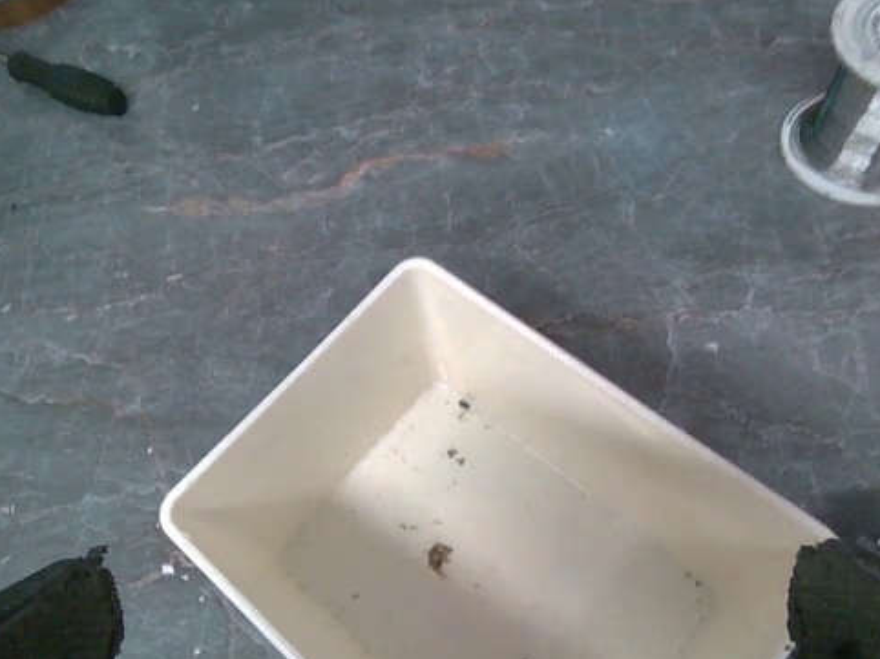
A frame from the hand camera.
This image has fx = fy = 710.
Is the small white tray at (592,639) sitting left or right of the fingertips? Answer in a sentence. In this image, the small white tray at (592,639) sits on the gripper's right.
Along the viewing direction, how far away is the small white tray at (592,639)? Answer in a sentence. Measured from the camera, the small white tray at (592,639) is 229 millimeters away.
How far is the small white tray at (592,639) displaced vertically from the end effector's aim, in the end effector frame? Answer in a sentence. The up/down offset of the small white tray at (592,639) from the tool axis, in the gripper's frame, is 116 millimeters down.
